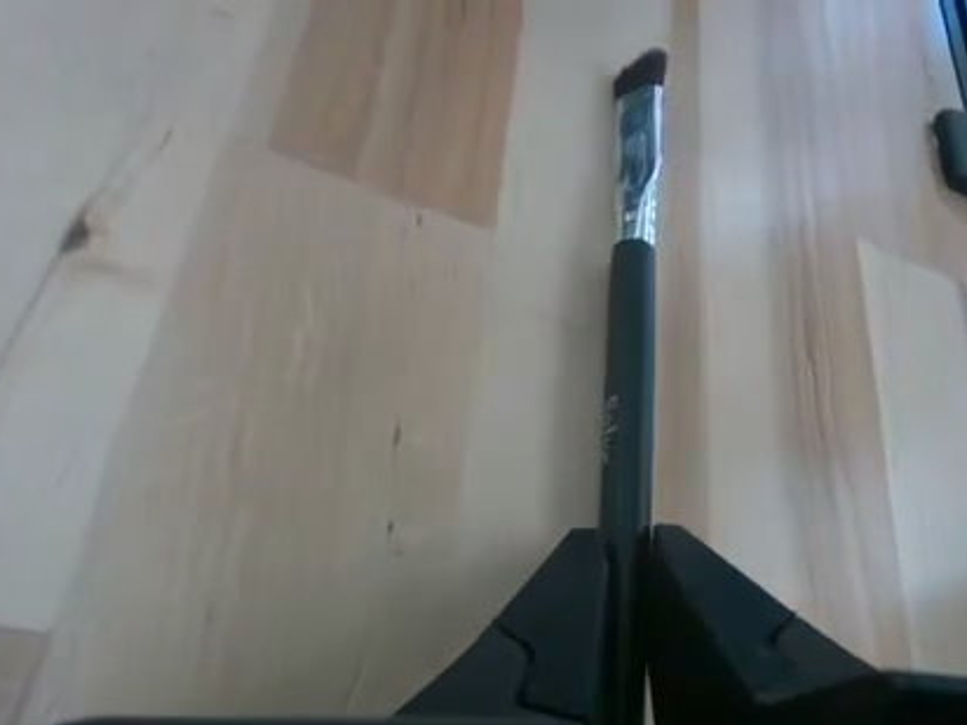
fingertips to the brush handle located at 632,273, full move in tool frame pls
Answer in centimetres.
0.6 cm to the right / 3.6 cm up / 3.6 cm forward.
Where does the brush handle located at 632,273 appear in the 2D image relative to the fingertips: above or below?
Above.
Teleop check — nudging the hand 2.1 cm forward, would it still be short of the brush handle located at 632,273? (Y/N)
Y.
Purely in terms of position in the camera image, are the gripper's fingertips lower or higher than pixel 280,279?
Lower.
